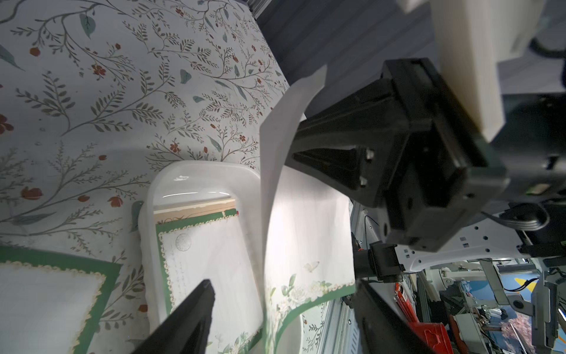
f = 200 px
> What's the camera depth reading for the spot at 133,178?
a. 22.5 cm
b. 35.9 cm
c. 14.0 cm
a
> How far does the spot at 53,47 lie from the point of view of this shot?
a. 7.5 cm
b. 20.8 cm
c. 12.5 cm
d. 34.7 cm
b
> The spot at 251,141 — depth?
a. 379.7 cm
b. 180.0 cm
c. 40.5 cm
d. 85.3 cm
c
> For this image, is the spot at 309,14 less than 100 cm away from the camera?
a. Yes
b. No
a
